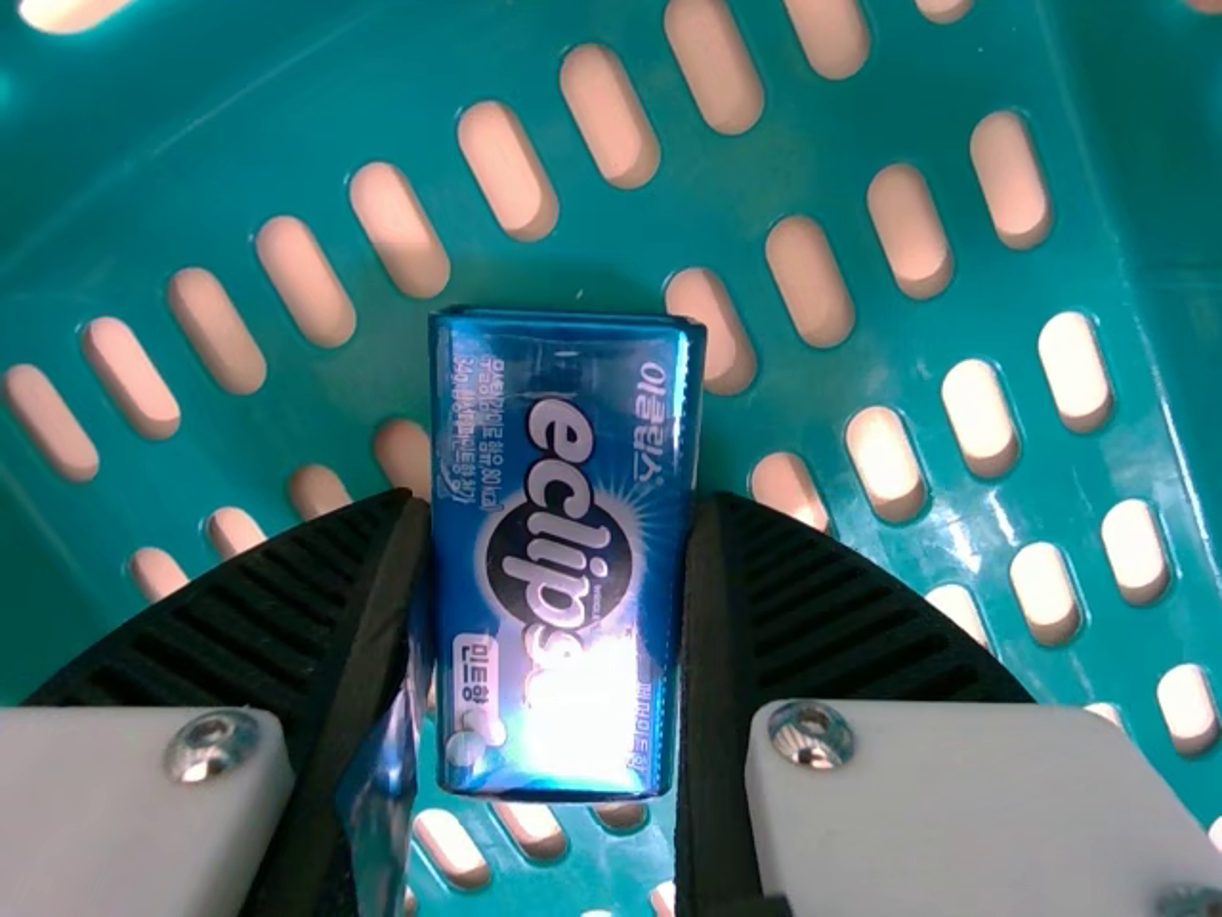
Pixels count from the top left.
the blue box aperture needed	3.7 centimetres
length estimate for the blue box	7.5 centimetres
depth of the basket	12.3 centimetres
